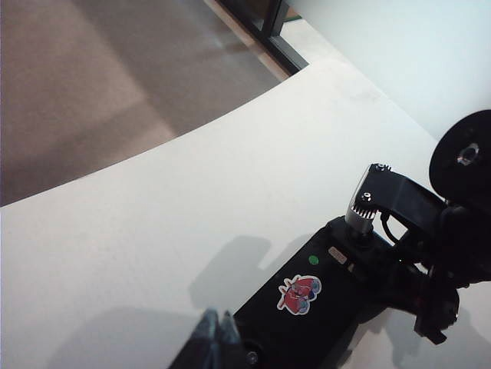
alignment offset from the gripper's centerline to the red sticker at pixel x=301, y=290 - 5.4 cm to the right, then 16.9 cm down
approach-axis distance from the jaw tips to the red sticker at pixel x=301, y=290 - 17.8 cm
